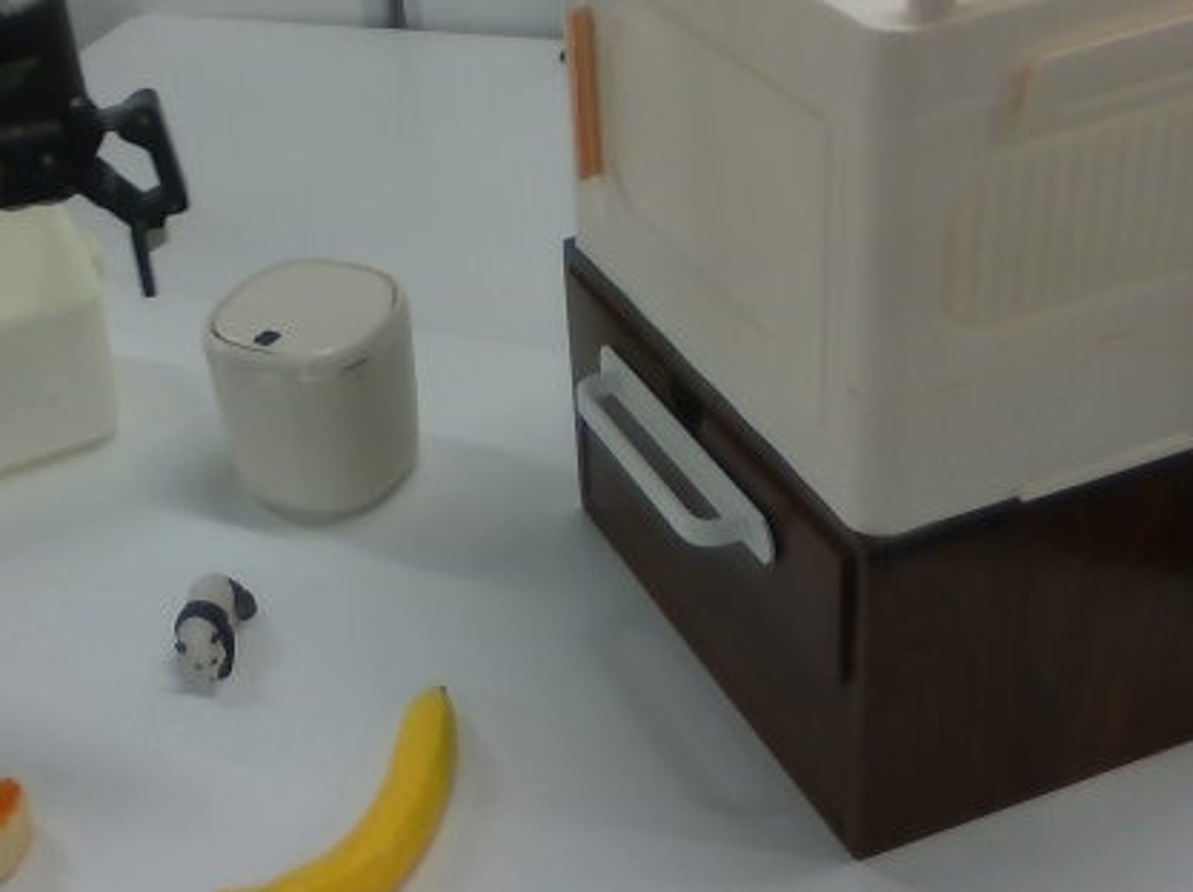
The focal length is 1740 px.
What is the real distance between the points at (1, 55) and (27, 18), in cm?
2.1
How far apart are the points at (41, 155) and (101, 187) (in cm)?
3.3
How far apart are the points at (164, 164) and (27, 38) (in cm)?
9.5
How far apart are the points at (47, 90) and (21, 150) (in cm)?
4.4
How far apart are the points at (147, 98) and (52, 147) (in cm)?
5.2
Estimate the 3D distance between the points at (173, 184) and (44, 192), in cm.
6.3
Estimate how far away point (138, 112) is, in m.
0.838
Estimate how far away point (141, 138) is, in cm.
84.5
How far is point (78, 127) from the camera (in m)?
0.840
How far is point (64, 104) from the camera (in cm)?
82.2
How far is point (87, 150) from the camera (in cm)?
84.6
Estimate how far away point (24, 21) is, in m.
0.793
